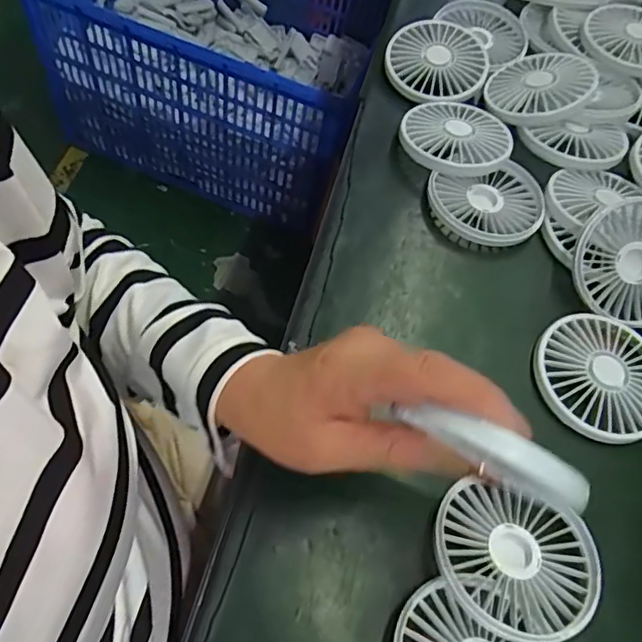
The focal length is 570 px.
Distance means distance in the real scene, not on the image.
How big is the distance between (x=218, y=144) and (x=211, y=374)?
3.054ft

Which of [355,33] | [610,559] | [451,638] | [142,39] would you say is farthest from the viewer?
[355,33]

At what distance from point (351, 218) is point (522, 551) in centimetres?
24.5

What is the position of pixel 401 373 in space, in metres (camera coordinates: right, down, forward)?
(0.033, 0.021, 0.231)

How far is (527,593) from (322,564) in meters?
0.11

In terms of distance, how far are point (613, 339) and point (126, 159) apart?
3.768ft

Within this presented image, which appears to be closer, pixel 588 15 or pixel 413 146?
pixel 413 146

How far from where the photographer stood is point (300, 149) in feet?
3.57

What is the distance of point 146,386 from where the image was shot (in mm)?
331

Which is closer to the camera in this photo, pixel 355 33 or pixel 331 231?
pixel 331 231

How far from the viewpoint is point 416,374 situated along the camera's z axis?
228 millimetres

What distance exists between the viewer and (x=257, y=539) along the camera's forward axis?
31.4cm

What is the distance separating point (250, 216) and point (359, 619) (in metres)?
1.07

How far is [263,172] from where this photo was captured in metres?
1.16

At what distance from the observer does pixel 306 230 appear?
4.056ft

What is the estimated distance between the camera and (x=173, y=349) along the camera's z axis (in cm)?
29.9

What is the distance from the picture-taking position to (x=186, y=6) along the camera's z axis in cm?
128.0

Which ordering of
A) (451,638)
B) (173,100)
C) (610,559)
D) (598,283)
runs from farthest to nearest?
1. (173,100)
2. (598,283)
3. (610,559)
4. (451,638)

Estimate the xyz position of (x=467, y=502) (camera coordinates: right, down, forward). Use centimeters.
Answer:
(8.4, 10.4, 32.6)

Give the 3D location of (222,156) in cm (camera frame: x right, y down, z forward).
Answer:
(-20.2, -33.6, 116.3)

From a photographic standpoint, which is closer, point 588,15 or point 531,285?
point 531,285

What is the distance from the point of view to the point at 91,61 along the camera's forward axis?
3.445 ft
